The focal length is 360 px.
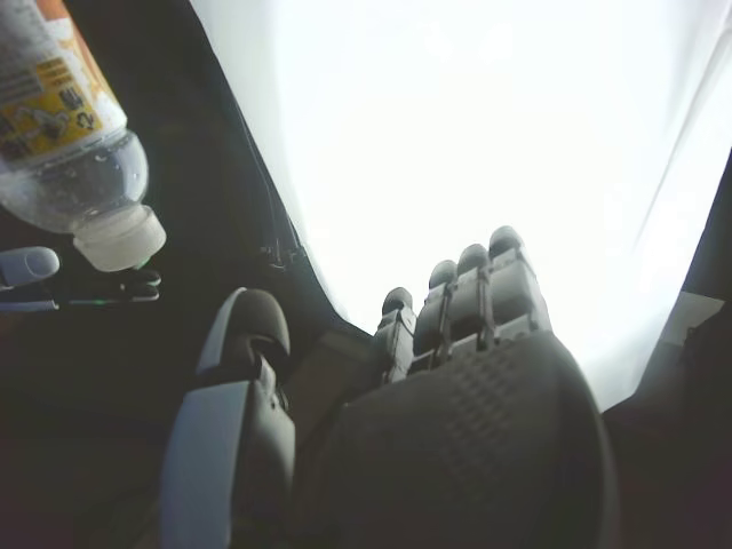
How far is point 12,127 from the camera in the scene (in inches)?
5.05

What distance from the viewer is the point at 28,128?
13.1 cm

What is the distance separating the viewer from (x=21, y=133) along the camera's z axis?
0.130m

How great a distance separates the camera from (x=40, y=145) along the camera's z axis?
135mm

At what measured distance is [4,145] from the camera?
13.0cm

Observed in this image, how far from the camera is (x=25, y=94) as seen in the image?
12.7 cm
